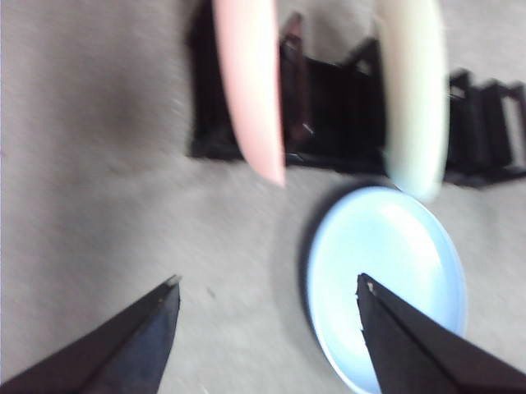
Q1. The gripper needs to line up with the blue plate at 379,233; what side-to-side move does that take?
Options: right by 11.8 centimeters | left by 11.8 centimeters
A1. right by 11.8 centimeters

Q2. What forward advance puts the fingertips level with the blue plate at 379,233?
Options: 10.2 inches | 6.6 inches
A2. 10.2 inches

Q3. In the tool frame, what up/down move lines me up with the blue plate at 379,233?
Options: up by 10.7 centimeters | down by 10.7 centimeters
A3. down by 10.7 centimeters

